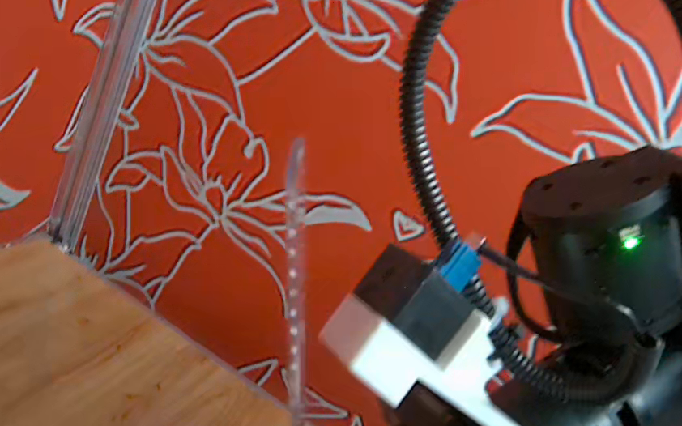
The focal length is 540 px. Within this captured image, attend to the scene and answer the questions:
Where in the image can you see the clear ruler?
[296,308]

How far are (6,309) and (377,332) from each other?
21.19 inches

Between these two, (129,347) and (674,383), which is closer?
(674,383)

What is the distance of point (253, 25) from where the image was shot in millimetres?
692

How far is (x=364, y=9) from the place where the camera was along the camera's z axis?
65.6 centimetres

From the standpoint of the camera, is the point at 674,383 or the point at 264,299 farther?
the point at 264,299

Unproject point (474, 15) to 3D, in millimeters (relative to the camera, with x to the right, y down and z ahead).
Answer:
(141, -198, 626)

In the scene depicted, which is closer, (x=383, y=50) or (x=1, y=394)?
(x=1, y=394)

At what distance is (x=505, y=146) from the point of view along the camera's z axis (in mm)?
636

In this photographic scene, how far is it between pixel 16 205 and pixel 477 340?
2.245 ft

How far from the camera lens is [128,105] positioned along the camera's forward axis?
75.3 centimetres

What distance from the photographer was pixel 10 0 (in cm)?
55.6

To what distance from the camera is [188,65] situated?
2.367ft

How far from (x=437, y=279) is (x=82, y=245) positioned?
0.742 metres

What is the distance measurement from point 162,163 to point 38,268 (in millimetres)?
209

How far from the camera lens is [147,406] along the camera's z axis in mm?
552

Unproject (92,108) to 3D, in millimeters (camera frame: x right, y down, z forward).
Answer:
(-346, -134, 741)

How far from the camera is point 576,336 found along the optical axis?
258 millimetres
